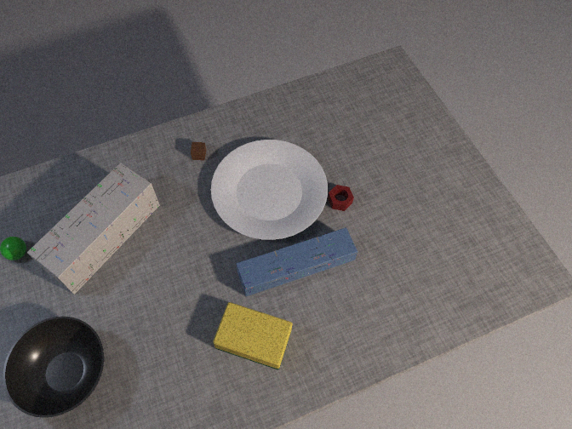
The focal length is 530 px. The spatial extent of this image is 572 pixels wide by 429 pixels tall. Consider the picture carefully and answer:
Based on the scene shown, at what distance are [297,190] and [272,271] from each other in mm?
176

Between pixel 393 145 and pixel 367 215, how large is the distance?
163mm

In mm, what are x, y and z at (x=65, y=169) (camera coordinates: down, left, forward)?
(-82, 407, 960)

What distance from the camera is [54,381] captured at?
2.553 feet

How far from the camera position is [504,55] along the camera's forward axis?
2094 millimetres

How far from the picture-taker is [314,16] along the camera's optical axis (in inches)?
85.76

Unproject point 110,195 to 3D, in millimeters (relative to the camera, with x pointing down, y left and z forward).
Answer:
(-31, 286, 851)

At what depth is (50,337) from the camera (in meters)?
0.795

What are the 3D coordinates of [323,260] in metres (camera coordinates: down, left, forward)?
(0.073, -0.059, 0.849)

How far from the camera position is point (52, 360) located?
0.793 m

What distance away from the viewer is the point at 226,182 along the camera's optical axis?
94.2 centimetres

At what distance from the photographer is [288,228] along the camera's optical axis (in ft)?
2.947

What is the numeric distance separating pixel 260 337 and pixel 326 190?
0.288 m

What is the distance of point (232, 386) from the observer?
0.787 m

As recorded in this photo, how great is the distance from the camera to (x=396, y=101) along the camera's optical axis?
3.453 feet

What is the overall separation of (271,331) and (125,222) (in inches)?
11.75

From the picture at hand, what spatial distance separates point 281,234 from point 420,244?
0.773 ft

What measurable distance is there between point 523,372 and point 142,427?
3.832 ft
